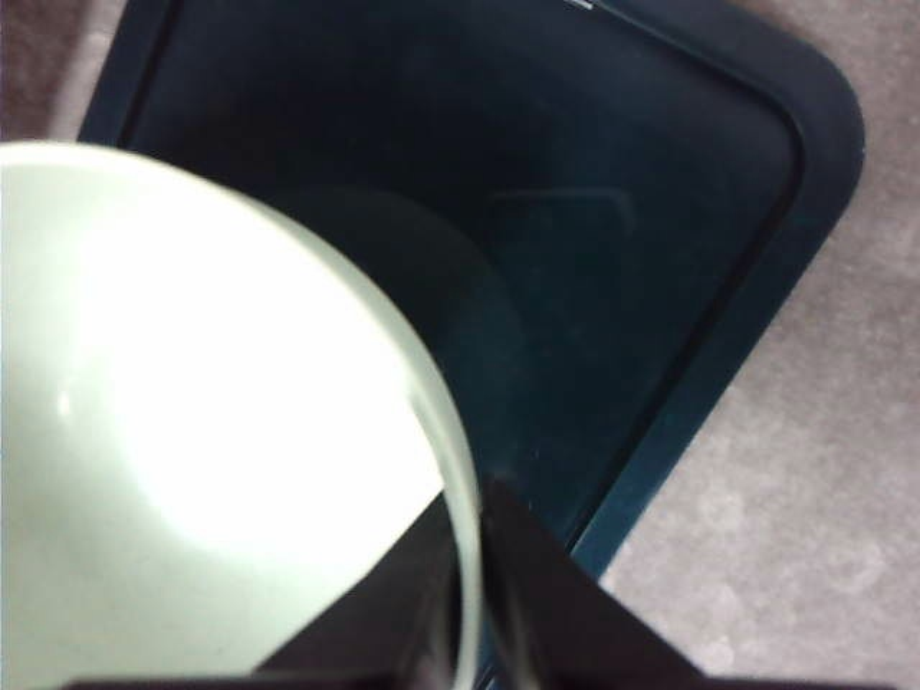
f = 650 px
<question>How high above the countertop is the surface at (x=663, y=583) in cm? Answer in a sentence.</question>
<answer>Measured up from the countertop, the surface at (x=663, y=583) is at 0.0 cm.</answer>
